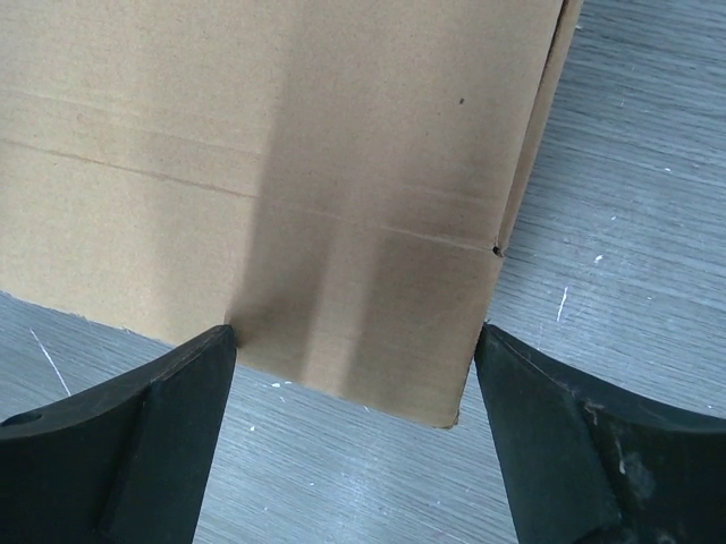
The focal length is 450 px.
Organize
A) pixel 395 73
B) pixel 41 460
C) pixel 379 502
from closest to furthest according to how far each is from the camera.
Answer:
pixel 41 460, pixel 395 73, pixel 379 502

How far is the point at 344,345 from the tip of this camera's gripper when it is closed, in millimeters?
9

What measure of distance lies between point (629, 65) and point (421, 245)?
0.372 feet

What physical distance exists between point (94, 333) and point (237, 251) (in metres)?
0.20

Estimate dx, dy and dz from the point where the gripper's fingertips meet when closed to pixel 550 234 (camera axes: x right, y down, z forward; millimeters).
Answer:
(85, -36, 40)

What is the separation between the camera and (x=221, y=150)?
0.448 ft

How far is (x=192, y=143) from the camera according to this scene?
0.454 ft

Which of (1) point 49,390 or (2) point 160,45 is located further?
(1) point 49,390

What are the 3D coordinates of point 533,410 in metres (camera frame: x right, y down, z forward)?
(0.040, 0.030, 0.100)

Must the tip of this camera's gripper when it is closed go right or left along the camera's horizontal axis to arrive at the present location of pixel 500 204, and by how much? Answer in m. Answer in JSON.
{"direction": "right", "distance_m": 0.042}

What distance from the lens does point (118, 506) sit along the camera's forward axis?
0.258 ft

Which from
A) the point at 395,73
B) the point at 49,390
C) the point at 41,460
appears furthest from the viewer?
the point at 49,390

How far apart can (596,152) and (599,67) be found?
0.03 meters

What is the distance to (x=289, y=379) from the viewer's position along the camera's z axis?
0.486 ft

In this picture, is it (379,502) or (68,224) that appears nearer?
(68,224)

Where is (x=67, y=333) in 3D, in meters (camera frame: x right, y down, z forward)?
(-0.193, 0.038, 0.295)

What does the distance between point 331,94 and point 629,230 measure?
13.4 cm

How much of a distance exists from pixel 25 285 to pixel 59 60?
81mm

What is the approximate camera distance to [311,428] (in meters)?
0.26

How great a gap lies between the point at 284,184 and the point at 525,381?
0.283 feet

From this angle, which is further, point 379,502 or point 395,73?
point 379,502

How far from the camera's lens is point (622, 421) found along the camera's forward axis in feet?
0.22

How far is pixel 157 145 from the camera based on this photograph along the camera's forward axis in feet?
0.46

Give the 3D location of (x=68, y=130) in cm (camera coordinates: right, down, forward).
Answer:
(-9.6, -4.9, 14.7)

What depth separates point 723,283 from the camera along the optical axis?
176 mm

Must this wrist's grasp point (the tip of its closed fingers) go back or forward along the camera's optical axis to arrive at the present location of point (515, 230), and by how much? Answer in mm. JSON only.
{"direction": "forward", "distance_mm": 44}

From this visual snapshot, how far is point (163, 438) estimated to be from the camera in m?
0.10
